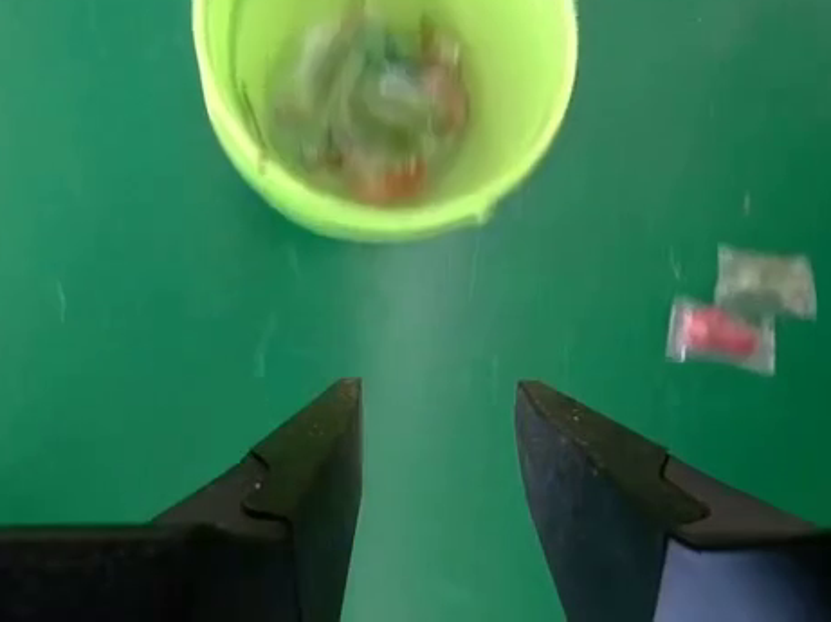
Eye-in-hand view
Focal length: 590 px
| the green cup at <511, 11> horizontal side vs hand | right |
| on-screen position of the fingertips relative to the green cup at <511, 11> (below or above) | below |
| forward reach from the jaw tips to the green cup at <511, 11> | 18 centimeters |
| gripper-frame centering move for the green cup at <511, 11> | right: 4 centimeters / up: 9 centimeters |
